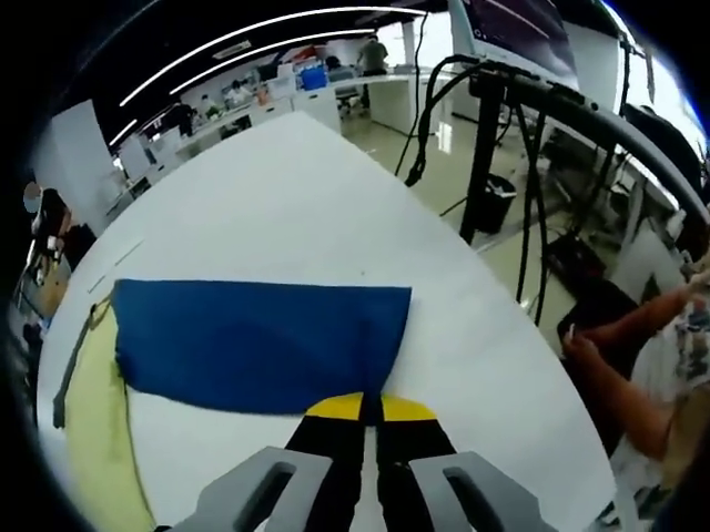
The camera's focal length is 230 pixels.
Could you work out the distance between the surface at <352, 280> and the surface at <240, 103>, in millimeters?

5788 mm.

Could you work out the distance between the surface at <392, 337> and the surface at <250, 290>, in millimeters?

117 mm.

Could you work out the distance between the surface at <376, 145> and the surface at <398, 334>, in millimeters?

2577 mm.

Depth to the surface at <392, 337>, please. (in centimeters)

13.8 cm.

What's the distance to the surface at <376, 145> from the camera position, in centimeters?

221.3 cm.

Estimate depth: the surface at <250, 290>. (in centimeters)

17.2 cm.

